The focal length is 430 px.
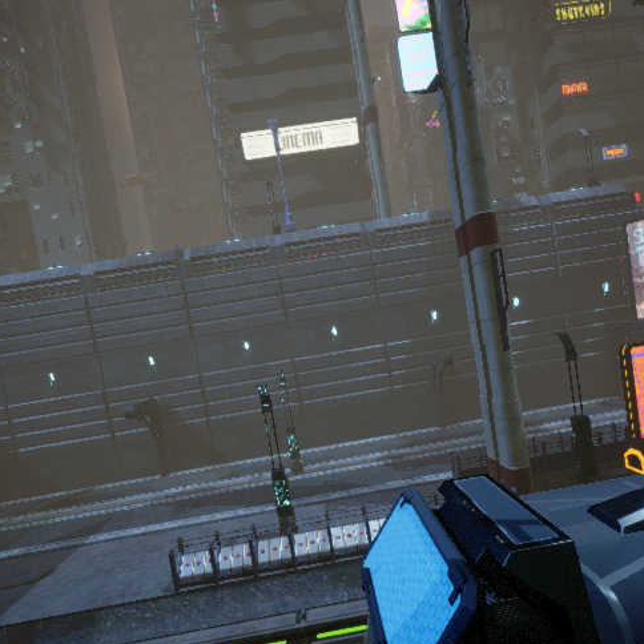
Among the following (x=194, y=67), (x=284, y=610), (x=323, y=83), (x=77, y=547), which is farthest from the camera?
(x=194, y=67)

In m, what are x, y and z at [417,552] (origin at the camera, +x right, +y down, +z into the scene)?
(1.04, 2.52, 4.37)

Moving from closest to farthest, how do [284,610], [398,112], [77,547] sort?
[284,610] < [77,547] < [398,112]

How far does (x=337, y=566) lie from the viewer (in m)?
12.4

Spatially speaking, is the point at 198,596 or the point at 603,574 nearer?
the point at 603,574

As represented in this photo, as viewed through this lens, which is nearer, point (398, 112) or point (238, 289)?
point (238, 289)

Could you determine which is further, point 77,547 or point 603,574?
point 77,547

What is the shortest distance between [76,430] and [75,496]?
4062mm

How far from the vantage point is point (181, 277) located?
91.2ft

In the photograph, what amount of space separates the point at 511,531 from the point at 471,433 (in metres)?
22.2

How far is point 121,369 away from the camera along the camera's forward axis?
89.3 feet

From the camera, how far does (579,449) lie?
14.9 m

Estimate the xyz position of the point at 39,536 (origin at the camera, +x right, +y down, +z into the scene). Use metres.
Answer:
(-12.96, 9.93, 19.19)

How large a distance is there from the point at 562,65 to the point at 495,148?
888 centimetres

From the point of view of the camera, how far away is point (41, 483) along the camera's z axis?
2678cm

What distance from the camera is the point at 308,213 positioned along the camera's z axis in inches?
1553

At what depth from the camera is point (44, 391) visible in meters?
27.1

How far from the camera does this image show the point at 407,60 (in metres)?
15.8

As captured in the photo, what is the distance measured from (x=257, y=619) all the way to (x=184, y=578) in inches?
119

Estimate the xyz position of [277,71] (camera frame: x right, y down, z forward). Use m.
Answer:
(-3.96, -22.59, 41.43)

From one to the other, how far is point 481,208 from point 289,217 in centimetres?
1637

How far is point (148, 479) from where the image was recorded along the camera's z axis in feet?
85.7

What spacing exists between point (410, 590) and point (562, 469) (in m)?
15.7
